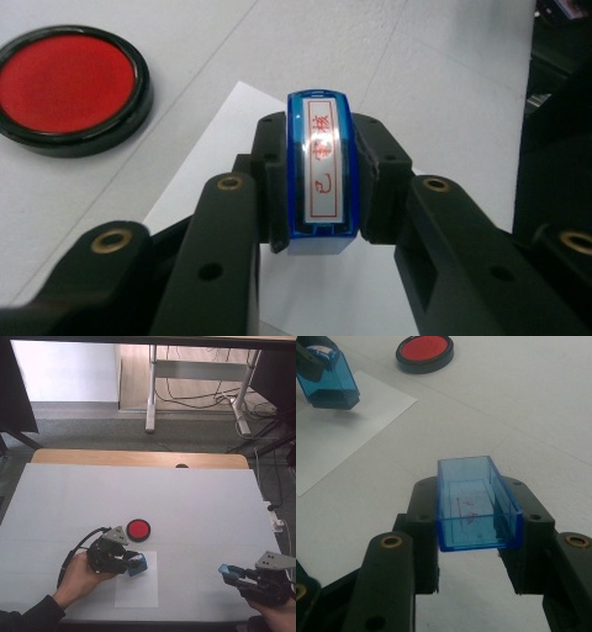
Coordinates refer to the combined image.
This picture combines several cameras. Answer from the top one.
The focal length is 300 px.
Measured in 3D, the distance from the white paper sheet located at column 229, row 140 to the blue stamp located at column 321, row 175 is 8.9 centimetres.
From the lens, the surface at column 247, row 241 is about 6.0 centimetres away.
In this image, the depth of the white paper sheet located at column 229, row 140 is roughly 15.8 centimetres.
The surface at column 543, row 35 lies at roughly 64.6 centimetres from the camera.
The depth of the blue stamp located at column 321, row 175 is 8.1 centimetres.
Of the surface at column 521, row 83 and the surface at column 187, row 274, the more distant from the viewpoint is the surface at column 521, row 83.
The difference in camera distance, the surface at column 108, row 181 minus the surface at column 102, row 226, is 7.4 centimetres.
